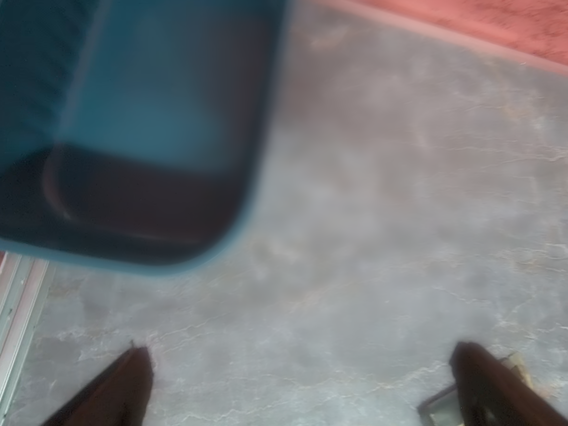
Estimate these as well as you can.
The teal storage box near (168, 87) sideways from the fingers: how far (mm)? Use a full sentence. To line the gripper up with the teal storage box near (168, 87), it needs to move 105 mm left.
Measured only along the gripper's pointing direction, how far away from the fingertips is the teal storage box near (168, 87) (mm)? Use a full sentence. Ignoring sideways offset, the teal storage box near (168, 87) is ahead of the fingertips along the tool axis by 192 mm.
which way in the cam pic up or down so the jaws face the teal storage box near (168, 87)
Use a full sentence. For the fingers to point right at the teal storage box near (168, 87), the wrist-cam view says move up.
